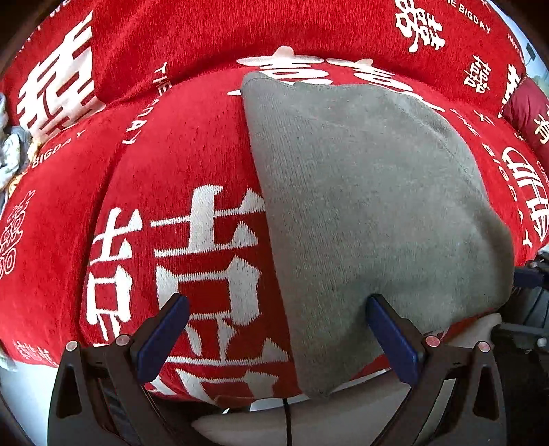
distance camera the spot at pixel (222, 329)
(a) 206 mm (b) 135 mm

(b) 135 mm

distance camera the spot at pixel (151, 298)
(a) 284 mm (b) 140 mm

(b) 140 mm

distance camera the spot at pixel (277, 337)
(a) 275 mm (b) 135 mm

(b) 135 mm

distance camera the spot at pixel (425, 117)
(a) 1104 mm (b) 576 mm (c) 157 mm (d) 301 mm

(c) 157 mm

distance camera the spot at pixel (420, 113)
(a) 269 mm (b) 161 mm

(b) 161 mm

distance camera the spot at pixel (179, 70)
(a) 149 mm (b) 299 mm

(b) 299 mm

